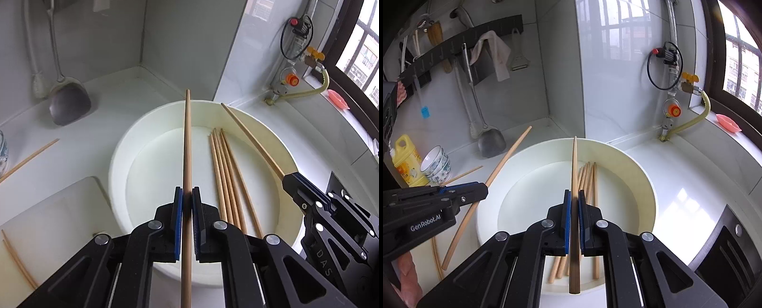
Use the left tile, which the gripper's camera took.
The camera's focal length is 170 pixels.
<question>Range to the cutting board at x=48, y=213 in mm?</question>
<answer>188</answer>
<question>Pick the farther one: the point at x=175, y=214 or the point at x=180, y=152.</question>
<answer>point at x=180, y=152</answer>
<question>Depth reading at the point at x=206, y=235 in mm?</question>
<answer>72</answer>
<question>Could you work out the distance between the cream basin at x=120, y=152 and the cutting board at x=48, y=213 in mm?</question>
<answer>166</answer>
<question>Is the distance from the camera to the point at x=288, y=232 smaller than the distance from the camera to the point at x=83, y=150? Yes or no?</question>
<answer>yes</answer>
